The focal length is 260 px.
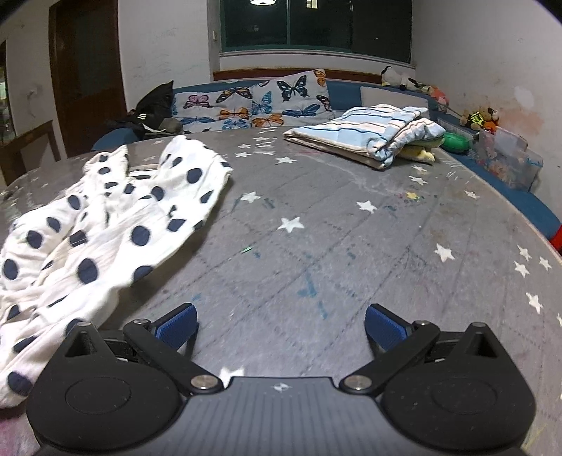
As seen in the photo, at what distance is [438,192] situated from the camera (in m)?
0.28

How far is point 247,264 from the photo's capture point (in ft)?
0.61

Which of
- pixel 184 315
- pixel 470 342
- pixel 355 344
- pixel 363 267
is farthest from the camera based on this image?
pixel 363 267

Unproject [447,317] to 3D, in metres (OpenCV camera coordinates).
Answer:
(0.109, 0.048, 0.141)

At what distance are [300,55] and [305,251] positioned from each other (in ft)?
7.82

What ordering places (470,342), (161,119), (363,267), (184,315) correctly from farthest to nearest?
1. (161,119)
2. (363,267)
3. (184,315)
4. (470,342)

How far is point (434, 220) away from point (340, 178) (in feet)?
0.40

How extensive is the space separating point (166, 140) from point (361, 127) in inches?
15.17

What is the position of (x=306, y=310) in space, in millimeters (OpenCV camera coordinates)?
(15, 40, 153)

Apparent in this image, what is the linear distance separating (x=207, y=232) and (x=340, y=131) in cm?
26.6

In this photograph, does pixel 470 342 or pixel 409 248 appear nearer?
pixel 470 342

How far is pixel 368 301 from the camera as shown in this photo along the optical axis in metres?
0.16

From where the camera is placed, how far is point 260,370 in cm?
12.3

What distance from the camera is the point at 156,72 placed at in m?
1.50

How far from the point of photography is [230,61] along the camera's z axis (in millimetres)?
1873

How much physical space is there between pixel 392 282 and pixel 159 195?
243 millimetres

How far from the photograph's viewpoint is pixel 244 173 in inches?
12.46

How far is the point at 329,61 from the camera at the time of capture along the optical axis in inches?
75.11

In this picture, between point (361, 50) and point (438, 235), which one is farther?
point (361, 50)

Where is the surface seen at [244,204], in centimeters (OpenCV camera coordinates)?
(-3.6, -3.9, 25.3)

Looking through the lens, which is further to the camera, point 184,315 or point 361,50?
point 361,50

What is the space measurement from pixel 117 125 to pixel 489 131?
226.8cm

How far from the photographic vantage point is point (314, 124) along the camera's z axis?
1600mm
